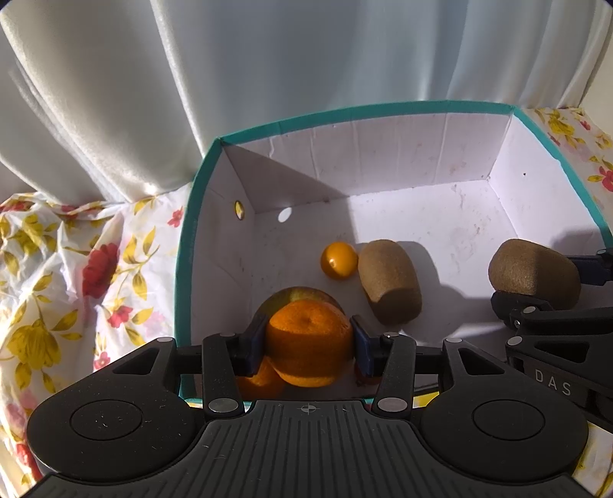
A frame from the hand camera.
Operator: Distance of the small orange fruit located at (339,258) from the lens (mm)?
Robot: 233mm
Operator: Please work out how wide the small orange fruit located at (339,258) is. Answer in mm.
Robot: 32mm
Operator: Camera distance of the floral cloth located at (88,275) (mm)?
Robot: 292mm
